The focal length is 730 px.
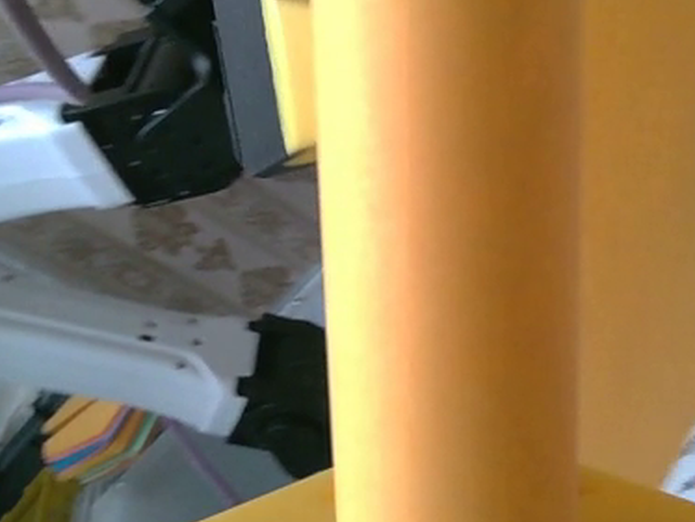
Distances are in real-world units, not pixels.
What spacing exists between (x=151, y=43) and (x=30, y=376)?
21.5 cm

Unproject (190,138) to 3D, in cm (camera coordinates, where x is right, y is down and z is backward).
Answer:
(-6.4, -5.1, -30.8)

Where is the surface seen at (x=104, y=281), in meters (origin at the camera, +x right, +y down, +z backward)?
(-0.257, 0.020, -0.820)

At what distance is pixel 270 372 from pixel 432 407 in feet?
1.444

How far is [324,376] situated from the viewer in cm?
49.8

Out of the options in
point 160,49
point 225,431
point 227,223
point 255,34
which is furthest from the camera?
point 227,223

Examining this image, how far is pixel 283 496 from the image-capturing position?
0.079 meters

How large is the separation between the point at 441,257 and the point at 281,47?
113 millimetres

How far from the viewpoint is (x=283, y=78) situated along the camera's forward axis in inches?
6.04

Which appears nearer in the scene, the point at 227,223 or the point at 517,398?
the point at 517,398

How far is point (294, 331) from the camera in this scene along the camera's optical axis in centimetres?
51.4

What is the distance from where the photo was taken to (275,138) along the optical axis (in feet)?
0.545

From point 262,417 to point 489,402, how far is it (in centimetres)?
43.4

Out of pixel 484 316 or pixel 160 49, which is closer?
pixel 484 316

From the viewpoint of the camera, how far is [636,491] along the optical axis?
0.074 m

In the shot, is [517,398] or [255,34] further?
[255,34]

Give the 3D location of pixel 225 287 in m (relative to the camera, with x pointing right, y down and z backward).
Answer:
(-0.135, 0.028, -0.853)

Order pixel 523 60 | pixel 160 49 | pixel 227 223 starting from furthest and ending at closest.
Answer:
pixel 227 223 → pixel 160 49 → pixel 523 60

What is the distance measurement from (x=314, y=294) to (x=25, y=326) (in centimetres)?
40.6

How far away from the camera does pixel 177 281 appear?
2.753ft

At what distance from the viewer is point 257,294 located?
865mm

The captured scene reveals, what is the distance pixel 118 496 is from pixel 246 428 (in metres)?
0.551

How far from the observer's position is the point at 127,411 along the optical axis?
0.924 metres
